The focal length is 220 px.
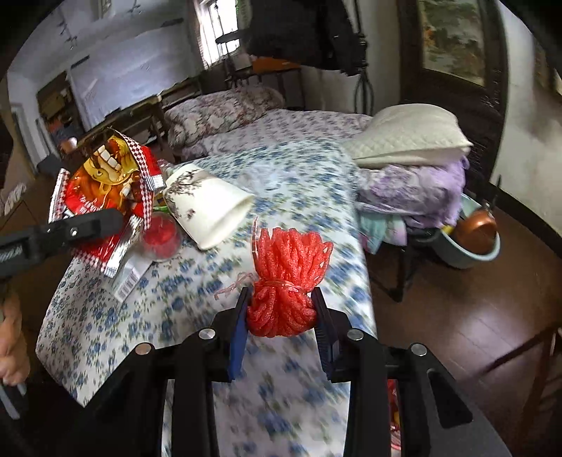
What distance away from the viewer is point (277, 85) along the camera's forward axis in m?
1.491

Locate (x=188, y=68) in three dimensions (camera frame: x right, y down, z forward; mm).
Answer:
(-1432, -2638, 2313)

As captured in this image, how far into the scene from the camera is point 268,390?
0.412 feet

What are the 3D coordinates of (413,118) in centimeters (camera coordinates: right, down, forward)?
(38.8, -35.4, 47.5)

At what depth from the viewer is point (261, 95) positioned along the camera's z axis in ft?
4.287

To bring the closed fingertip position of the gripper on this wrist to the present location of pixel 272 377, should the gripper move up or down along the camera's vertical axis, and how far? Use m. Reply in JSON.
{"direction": "down", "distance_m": 0.061}

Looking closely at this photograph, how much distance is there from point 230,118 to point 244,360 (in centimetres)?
140.1

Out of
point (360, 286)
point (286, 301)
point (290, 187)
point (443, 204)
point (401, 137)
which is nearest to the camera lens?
point (286, 301)

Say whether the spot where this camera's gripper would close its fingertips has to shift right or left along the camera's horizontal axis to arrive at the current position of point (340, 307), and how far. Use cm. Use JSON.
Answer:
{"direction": "right", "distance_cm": 4.5}

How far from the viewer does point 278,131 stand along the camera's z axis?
43.45 inches

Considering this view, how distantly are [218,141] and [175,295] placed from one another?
3.378 feet

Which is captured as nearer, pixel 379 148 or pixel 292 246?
pixel 292 246

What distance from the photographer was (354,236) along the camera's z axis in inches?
8.53

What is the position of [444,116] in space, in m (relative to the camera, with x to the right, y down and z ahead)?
(0.571, -0.432, 0.501)

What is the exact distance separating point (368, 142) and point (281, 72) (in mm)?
1319

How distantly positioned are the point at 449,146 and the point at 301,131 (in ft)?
2.659

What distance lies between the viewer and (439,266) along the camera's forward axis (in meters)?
0.697

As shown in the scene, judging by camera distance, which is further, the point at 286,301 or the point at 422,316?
the point at 422,316

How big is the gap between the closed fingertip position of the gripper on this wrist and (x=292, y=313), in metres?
0.031

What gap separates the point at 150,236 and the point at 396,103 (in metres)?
1.384

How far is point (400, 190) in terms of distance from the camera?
0.406 metres

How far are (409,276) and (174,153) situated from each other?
1.607 meters

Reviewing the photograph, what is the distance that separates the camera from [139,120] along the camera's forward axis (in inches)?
56.79

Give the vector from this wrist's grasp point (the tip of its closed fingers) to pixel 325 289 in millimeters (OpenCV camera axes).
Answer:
(35, 5, 46)

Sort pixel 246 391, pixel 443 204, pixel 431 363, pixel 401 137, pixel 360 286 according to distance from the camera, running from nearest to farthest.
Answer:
pixel 431 363 → pixel 246 391 → pixel 360 286 → pixel 443 204 → pixel 401 137

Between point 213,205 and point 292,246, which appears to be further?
point 213,205

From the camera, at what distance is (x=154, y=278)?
0.214 meters
